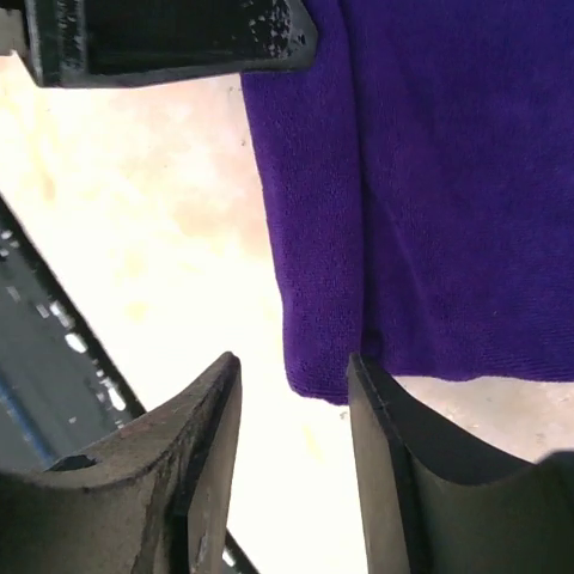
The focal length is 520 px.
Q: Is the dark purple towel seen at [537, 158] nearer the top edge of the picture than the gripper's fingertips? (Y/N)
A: Y
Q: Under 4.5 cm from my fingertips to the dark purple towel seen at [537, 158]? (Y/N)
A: N
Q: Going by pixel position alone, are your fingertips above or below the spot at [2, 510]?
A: above
